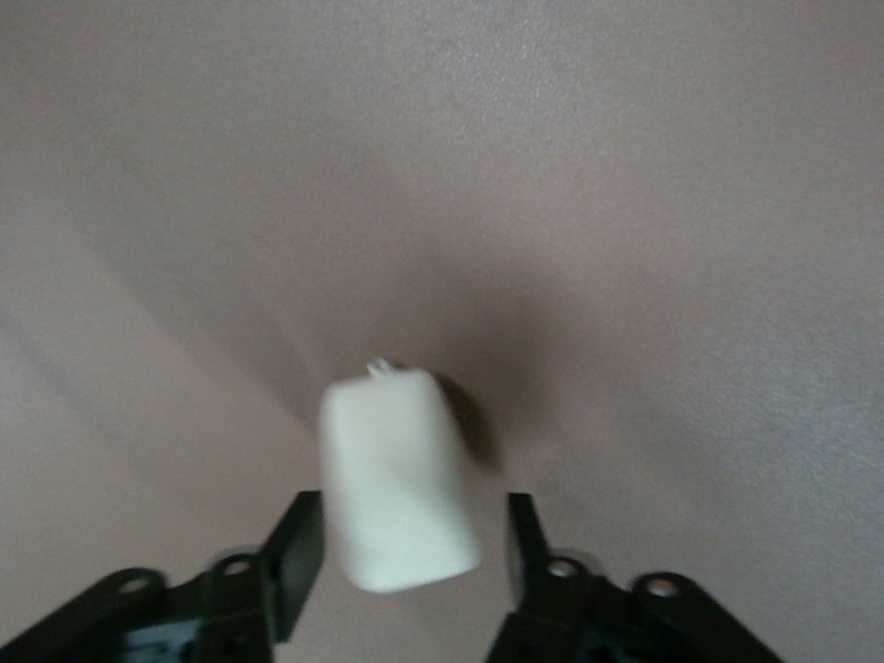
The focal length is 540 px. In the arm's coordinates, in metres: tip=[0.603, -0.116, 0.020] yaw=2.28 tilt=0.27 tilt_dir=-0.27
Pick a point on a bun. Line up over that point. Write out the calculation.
Bun: at (397, 478)
Going straight down, the gripper lands at: (412, 539)
Error right in the picture: about -0.002 m
Error up in the picture: about 0.023 m
Picture right, in the arm's axes = (cos(yaw), sin(yaw)) = (cos(2.28), sin(2.28)) = (-0.651, 0.759)
Picture up, in the arm's axes = (-sin(yaw), cos(yaw)) = (-0.759, -0.651)
Move = error right * picture right + error up * picture up = -0.002 * (-0.651, 0.759) + 0.023 * (-0.759, -0.651) = (-0.016, -0.016) m
Target = tip + move = (0.603, -0.116) + (-0.016, -0.016) = (0.587, -0.132) m
Length of the move = sqrt((-0.016)^2 + (-0.016)^2) = 0.023 m
Lined up before the move (within 0.02 m)? 0.023 >= 0.02, so no
